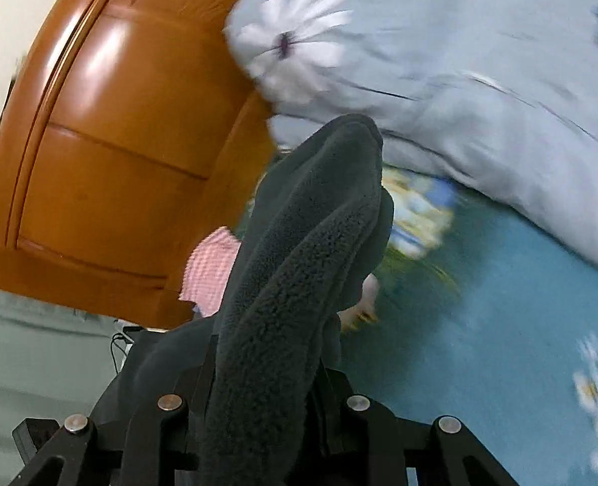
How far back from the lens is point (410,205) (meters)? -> 0.475 m
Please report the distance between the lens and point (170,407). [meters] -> 0.070 m
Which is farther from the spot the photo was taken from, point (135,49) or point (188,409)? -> Point (135,49)
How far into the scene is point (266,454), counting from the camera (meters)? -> 0.057 m
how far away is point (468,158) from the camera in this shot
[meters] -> 0.338 m
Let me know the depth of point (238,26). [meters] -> 0.415 m
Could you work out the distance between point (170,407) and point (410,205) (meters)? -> 0.471 m
